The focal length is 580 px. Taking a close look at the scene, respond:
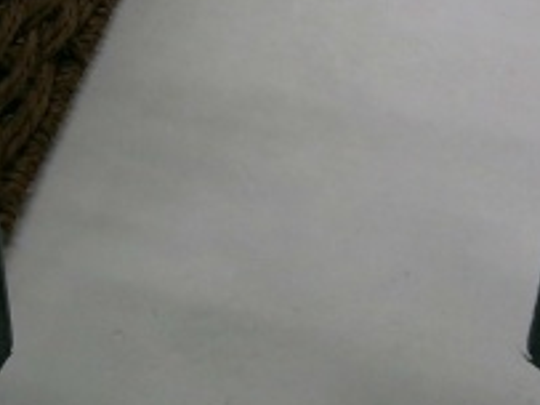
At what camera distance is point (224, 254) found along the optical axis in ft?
0.46

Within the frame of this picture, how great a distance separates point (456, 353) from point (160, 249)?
72 mm

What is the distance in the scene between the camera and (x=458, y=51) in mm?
185

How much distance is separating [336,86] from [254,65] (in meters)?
0.03

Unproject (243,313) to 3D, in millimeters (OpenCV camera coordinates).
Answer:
(-6, 26, 133)

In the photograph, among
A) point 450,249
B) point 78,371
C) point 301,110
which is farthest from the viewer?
point 301,110

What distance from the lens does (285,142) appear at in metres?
0.16

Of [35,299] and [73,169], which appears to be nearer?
[35,299]

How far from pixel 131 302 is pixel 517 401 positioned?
0.285 ft

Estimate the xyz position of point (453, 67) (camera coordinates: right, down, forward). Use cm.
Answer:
(5.5, -4.1, 18.1)

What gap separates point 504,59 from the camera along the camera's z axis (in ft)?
0.60

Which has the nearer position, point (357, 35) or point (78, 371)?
point (78, 371)

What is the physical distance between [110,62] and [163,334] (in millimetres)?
88

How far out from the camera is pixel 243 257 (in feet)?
0.46

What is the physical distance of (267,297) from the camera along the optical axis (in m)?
0.14

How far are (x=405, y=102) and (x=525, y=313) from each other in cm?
6.7

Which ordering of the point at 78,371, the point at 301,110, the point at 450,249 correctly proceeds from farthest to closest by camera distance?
the point at 301,110, the point at 450,249, the point at 78,371

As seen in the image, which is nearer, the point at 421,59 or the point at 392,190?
the point at 392,190

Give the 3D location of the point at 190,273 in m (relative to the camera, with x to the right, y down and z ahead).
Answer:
(-0.019, 0.017, 0.137)

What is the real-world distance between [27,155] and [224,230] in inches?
2.05

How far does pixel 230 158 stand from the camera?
15.6 centimetres

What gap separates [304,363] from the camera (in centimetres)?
12.8

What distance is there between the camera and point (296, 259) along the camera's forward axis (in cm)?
14.2
